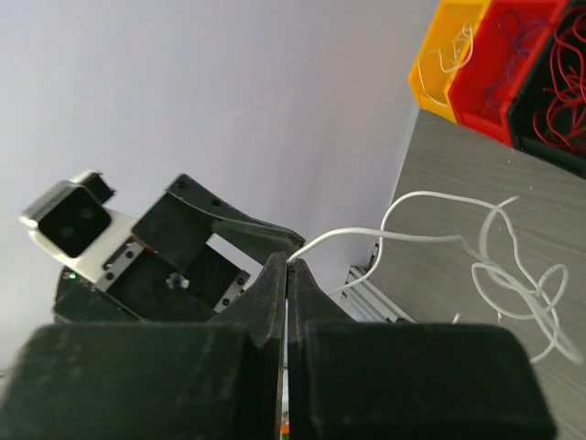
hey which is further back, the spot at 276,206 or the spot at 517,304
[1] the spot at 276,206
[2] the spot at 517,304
[1] the spot at 276,206
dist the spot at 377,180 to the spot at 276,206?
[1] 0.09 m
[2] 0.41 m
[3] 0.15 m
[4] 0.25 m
[4] 0.25 m
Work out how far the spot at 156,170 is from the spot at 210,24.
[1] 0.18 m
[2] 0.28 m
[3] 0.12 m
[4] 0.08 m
[2] 0.28 m
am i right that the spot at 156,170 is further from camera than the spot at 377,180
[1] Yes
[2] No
[2] No
